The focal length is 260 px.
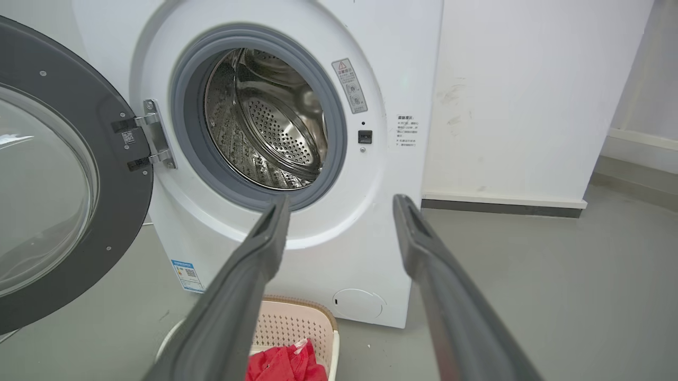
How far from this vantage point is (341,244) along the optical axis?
51.8cm

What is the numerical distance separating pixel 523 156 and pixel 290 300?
909mm

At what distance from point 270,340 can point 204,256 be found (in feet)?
0.829

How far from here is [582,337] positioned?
22.57 inches

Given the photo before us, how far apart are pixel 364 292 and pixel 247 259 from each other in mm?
539

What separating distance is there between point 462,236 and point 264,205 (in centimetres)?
72.0

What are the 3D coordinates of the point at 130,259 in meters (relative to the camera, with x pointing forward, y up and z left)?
(0.917, -0.254, 0.729)

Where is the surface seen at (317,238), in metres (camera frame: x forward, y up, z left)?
(0.535, -0.103, 0.039)

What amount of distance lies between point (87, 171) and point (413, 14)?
0.541 m

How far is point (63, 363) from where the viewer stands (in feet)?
1.916

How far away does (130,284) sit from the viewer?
0.810 m

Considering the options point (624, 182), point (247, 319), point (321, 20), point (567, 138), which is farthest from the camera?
point (624, 182)

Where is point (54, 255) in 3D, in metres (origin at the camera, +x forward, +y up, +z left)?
(0.403, -0.109, 0.452)

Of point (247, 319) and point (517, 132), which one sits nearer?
point (247, 319)

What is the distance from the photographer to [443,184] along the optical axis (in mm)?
1025

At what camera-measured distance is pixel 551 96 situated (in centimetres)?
80.8

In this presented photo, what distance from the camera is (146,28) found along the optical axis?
417 mm

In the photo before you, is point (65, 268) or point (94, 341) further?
point (94, 341)

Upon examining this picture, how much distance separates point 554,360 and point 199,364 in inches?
30.39

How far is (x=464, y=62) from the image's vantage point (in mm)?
817

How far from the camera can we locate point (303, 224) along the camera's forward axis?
1.764 feet

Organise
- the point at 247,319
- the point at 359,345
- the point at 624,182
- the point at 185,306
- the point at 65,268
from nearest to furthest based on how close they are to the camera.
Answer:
the point at 247,319, the point at 65,268, the point at 359,345, the point at 185,306, the point at 624,182

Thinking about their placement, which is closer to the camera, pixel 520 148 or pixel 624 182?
pixel 520 148
